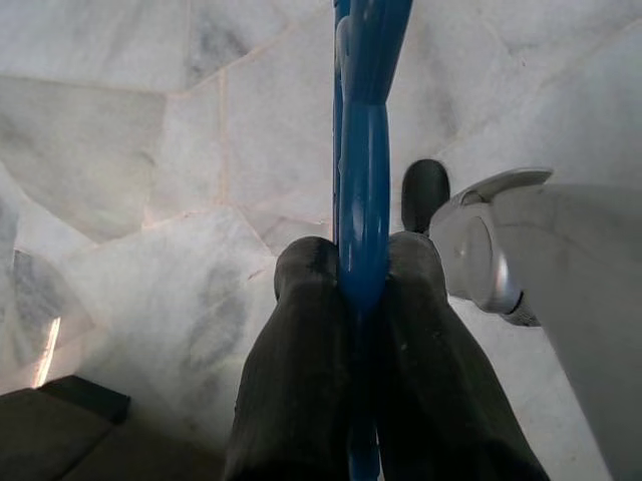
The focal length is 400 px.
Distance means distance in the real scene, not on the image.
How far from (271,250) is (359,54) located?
60.7cm

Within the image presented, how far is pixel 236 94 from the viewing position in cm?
62.4

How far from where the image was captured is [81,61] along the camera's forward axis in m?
0.642

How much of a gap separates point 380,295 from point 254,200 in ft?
1.943

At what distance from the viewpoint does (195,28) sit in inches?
24.14

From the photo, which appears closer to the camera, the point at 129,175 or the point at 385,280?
the point at 385,280

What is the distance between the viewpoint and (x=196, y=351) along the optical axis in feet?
2.370

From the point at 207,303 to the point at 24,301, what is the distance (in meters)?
0.350

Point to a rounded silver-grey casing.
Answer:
(542, 272)

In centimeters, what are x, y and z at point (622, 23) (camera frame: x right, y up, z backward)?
(41.3, 29.7, -54.8)

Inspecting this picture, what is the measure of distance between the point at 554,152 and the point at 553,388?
374mm

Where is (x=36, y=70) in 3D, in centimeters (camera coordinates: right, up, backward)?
(-45.8, 27.7, -65.3)

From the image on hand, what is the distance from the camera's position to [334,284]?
77 millimetres

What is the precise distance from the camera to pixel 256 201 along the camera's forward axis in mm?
650

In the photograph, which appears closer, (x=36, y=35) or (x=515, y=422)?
(x=515, y=422)

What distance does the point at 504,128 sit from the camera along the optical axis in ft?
1.933

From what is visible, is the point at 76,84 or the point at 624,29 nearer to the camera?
the point at 624,29

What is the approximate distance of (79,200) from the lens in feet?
2.254
